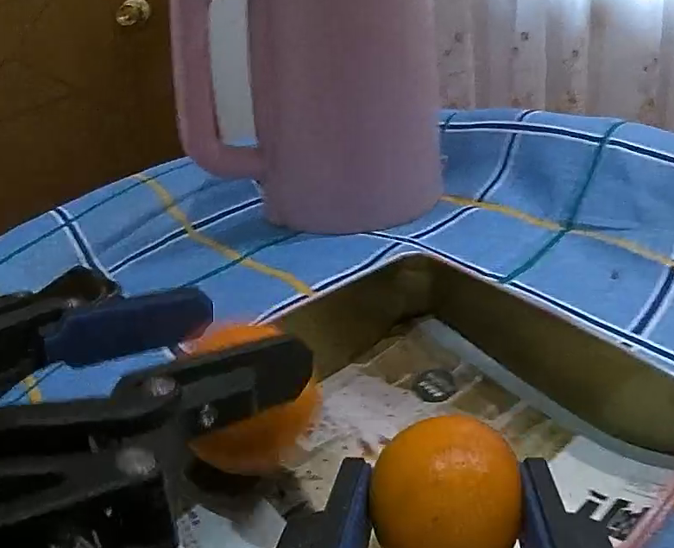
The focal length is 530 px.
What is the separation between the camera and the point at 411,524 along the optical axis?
0.10 meters

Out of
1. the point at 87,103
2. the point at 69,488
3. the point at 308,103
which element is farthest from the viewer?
the point at 87,103

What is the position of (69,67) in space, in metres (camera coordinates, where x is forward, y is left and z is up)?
(0.865, 0.522, 0.397)

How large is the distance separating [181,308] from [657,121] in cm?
122.1

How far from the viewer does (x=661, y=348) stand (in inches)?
8.58

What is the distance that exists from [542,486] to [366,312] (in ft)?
0.47

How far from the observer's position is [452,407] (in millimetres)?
207

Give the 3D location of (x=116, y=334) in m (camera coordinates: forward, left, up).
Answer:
(0.156, 0.070, -0.017)

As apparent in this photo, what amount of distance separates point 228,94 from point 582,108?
28.53 inches

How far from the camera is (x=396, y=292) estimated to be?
9.34 inches

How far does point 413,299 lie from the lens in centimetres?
24.2

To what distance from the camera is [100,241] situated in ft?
1.26

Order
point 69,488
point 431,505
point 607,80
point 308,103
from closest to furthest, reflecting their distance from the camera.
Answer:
1. point 69,488
2. point 431,505
3. point 308,103
4. point 607,80

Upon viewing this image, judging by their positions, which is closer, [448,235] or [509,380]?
[509,380]

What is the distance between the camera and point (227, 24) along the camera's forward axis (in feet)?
2.85

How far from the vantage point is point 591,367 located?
0.565ft

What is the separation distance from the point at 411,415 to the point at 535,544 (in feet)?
0.40

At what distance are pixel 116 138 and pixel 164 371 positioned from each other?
98.4cm

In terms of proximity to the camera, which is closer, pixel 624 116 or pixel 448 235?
pixel 448 235

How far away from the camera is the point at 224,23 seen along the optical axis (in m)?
0.87

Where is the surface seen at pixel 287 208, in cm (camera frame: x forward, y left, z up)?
(37.4, 3.5, 4.6)

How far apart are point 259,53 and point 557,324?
0.27m

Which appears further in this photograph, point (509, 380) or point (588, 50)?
point (588, 50)
